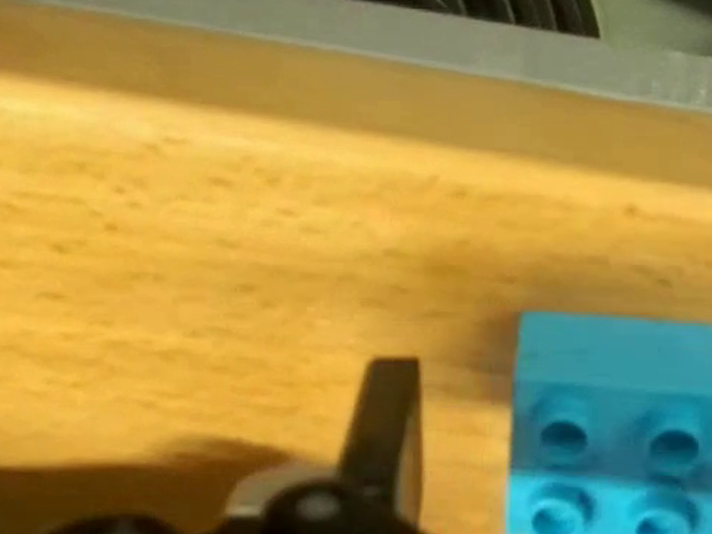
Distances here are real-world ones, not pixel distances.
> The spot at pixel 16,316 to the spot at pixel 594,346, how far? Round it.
~4 inches
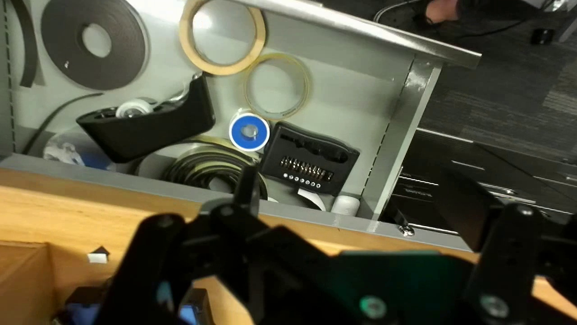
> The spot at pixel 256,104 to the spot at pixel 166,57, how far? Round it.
~5 inches
